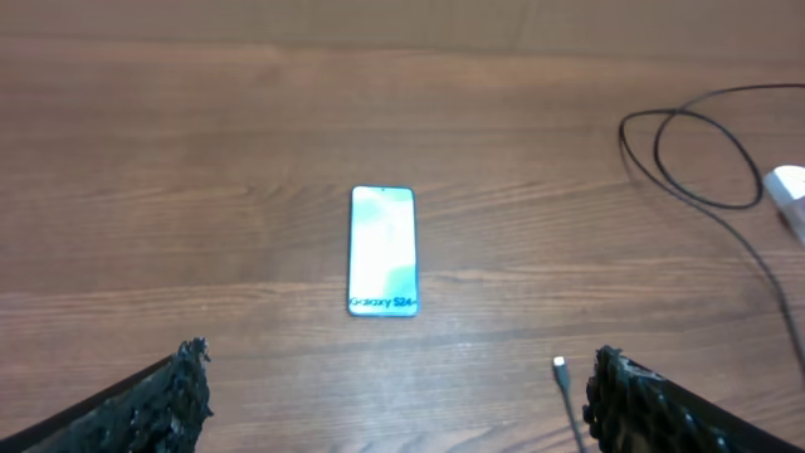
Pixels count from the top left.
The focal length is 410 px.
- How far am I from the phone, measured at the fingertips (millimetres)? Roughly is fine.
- 348 millimetres
